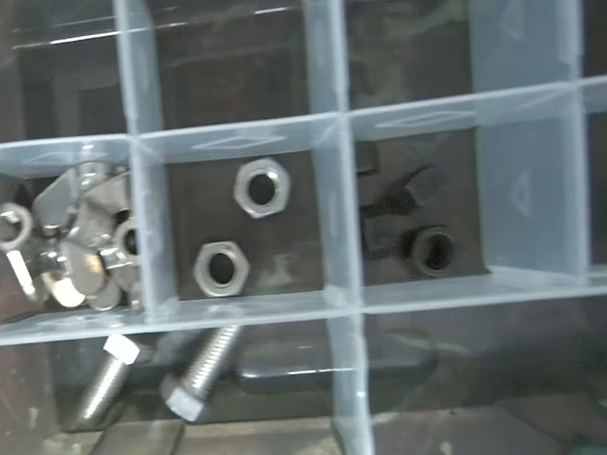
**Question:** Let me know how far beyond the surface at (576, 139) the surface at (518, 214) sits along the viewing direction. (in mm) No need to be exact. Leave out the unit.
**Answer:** 30

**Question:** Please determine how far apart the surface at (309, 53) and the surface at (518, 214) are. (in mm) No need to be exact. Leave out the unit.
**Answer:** 109

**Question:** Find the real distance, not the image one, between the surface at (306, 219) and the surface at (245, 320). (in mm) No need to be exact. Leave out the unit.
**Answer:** 73

